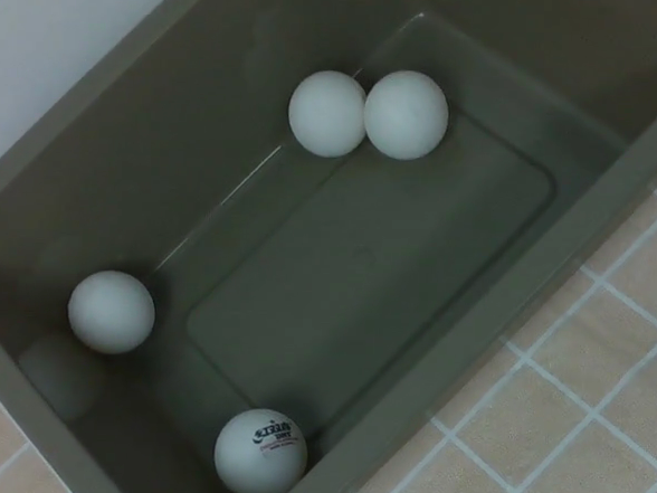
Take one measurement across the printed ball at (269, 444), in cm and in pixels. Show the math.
Actual size: about 3.9 cm
Opposite edges: (227, 487), (293, 421)
Size in pixels = sqrt((293 - 227)^2 + (487 - 421)^2) = 93 px
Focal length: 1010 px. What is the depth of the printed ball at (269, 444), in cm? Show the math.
Depth = focal length * actual size / size in pixels = 1010 * 3.9 / 93 = 42.4 cm
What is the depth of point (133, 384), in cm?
48.1
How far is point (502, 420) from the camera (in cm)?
43.4
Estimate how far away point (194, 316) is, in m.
0.493
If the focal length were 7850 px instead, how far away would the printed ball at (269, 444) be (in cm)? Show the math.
Depth = focal length * actual size / size in pixels = 7850 * 3.9 / 93 = 329.2 cm
